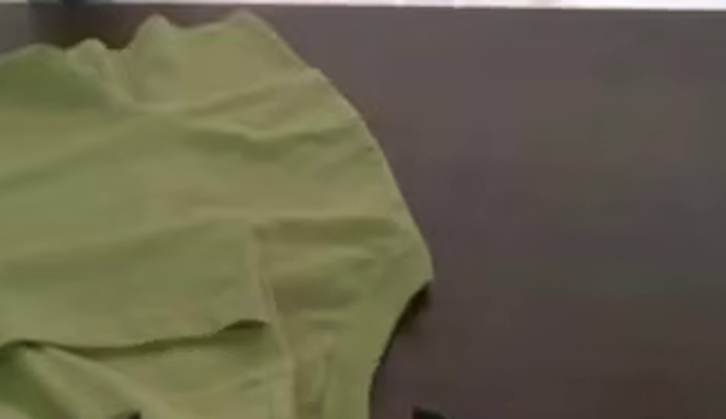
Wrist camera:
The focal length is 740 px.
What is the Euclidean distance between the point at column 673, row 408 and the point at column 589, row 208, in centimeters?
12.6
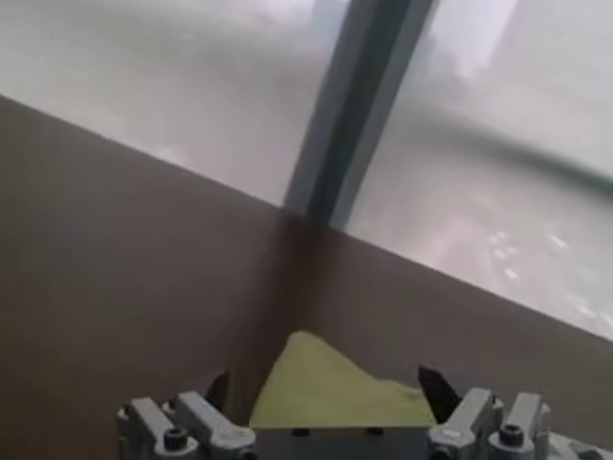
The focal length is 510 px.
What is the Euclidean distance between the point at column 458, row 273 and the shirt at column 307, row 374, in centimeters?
50.4
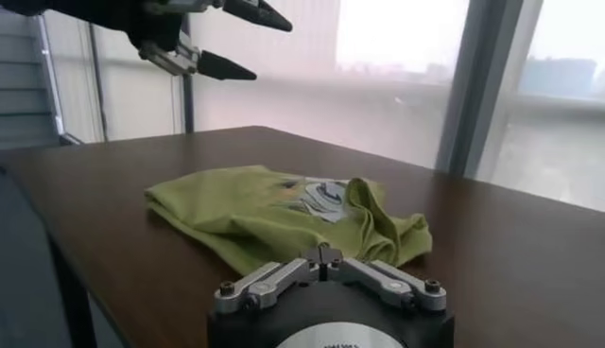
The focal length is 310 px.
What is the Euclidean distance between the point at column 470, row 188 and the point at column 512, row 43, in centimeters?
38.1
